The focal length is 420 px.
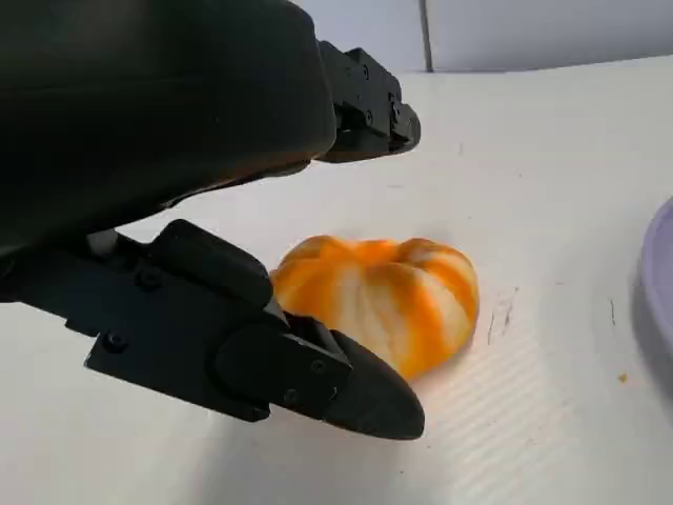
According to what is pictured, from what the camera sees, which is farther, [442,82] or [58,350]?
[442,82]

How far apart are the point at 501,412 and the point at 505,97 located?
30.8 cm

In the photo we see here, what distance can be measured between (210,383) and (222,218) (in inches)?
10.59

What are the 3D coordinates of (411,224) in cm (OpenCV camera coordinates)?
(4.6, -2.0, 27.7)

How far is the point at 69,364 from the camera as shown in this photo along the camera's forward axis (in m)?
0.26

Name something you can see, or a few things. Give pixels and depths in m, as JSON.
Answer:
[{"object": "bread", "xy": [385, 298], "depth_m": 0.173}]

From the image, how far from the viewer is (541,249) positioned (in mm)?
236

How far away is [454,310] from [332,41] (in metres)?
0.40

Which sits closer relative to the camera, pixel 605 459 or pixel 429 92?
pixel 605 459

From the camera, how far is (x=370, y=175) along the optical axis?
334 millimetres

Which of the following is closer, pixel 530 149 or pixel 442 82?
pixel 530 149

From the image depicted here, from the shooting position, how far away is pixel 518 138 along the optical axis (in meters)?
0.33

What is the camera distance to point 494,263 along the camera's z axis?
0.775 ft

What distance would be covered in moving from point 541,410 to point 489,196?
6.10 inches

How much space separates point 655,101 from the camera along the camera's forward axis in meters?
0.32

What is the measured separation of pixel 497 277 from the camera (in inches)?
8.98

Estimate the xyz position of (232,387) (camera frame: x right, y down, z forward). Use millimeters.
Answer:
(-23, 28, 88)

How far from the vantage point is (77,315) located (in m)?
0.07
